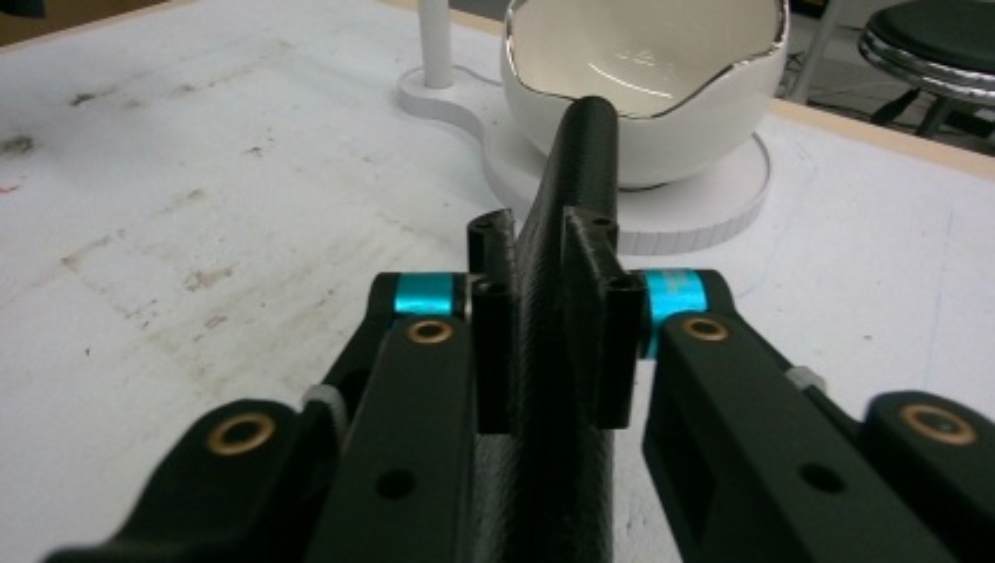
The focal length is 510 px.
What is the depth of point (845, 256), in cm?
25.5
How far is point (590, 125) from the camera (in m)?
0.189
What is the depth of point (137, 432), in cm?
18.9
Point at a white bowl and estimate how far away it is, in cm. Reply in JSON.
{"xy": [646, 80], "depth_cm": 29.5}
